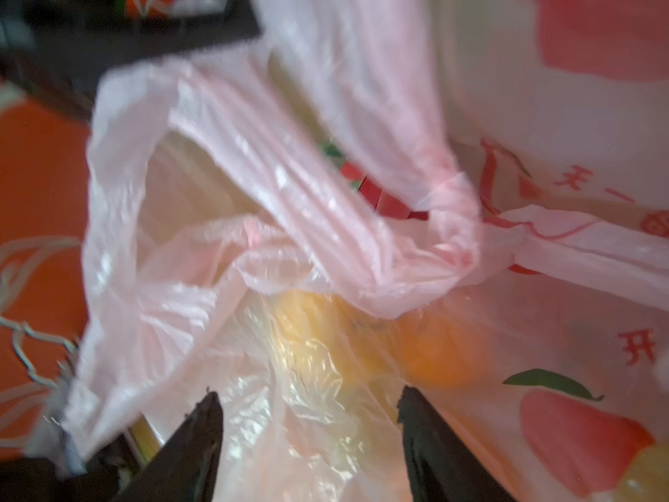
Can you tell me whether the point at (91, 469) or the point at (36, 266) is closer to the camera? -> point at (91, 469)
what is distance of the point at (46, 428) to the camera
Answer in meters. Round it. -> 0.48
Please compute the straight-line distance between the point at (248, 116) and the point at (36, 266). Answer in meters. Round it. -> 0.60
